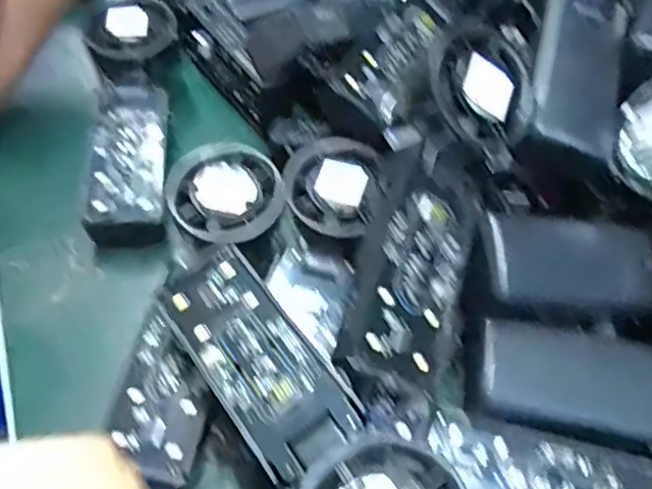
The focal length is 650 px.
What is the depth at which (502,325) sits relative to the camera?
0.944 ft

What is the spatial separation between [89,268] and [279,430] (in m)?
0.181

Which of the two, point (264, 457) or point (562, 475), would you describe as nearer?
point (264, 457)

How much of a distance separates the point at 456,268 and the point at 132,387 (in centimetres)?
15.9

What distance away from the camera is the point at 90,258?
14.93 inches

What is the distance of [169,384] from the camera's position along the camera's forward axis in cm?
30.1

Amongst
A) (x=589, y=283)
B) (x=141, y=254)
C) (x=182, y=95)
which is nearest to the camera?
(x=589, y=283)

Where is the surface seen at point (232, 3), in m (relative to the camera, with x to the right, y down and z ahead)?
(-0.073, -0.188, 0.505)

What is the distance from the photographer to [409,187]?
0.292 meters

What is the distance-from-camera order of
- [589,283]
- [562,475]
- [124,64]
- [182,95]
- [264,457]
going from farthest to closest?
[182,95]
[124,64]
[589,283]
[562,475]
[264,457]

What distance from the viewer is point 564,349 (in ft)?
0.936

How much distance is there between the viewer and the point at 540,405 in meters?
0.279

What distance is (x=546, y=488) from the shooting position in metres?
0.276

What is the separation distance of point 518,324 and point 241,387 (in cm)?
12.4

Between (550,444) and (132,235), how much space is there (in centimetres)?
24.8

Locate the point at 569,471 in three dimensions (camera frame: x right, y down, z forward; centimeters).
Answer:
(10.5, 9.8, 27.9)

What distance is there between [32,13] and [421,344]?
12.25 inches

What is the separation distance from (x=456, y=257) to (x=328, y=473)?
0.118 m

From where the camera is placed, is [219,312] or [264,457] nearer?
[264,457]

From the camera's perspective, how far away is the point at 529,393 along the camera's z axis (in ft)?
0.916

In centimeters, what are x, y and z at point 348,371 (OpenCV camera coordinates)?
(0.9, 5.2, 26.8)

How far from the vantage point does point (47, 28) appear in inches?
16.66
